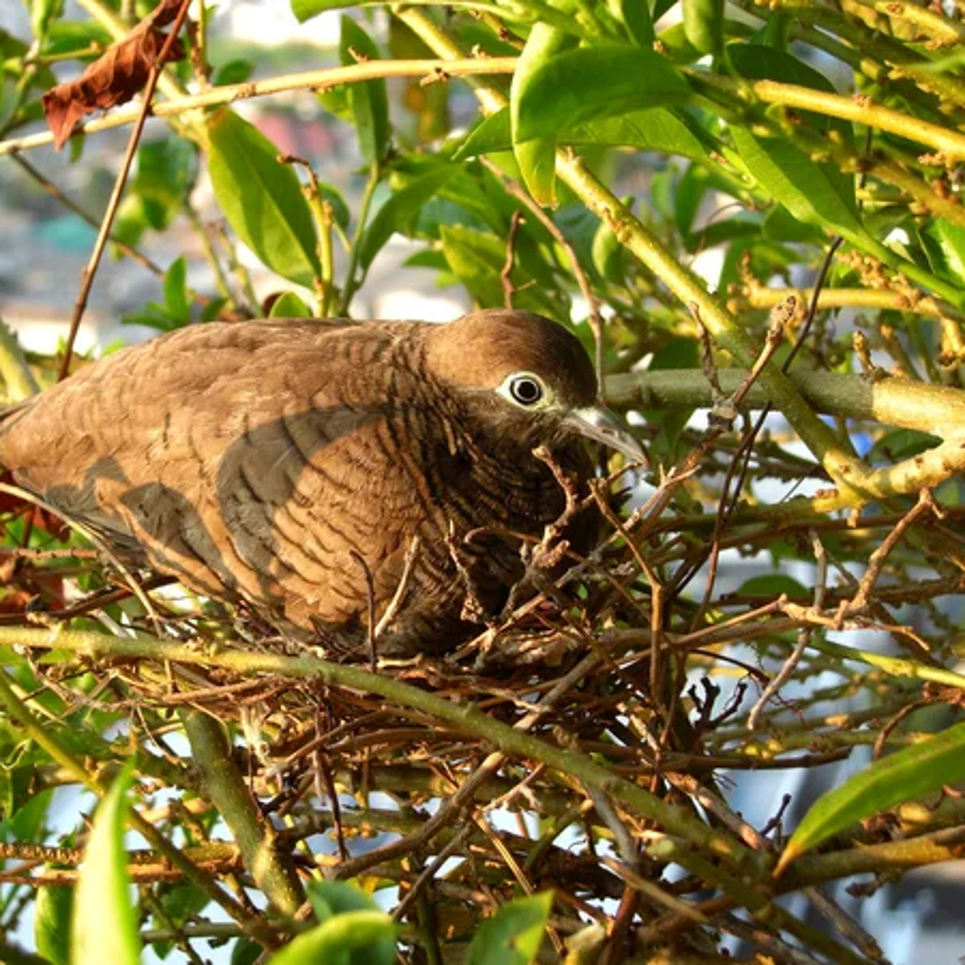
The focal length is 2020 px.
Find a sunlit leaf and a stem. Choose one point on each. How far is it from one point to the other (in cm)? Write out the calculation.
Sunlit leaf: pixel (262, 198), depth ≈ 57.5 cm
Stem: pixel (241, 811), depth ≈ 47.0 cm
Offset in the image plane ≈ 15.7 cm
Depth offset = 57.5 - 47.0 = 10.5 cm
Straight-line distance = sqrt(offset in the image plane^2 + depth offset^2) = sqrt(15.7^2 + 10.5^2) = 18.9 cm
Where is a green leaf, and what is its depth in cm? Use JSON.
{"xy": [601, 134], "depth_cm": 45.1}
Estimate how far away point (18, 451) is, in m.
0.611
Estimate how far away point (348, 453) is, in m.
0.558
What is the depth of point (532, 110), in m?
0.389
